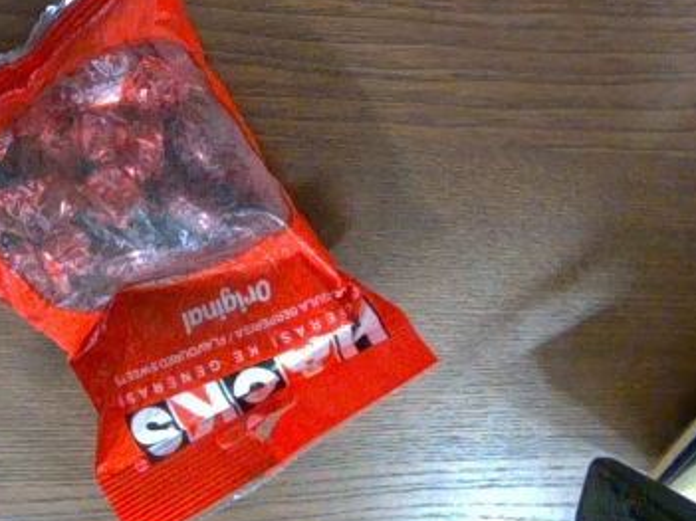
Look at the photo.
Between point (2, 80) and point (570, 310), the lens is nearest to point (2, 80).
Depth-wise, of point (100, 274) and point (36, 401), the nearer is point (100, 274).
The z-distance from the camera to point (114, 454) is 201 millimeters.
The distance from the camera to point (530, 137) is 231 millimeters.
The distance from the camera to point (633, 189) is 245 millimeters.
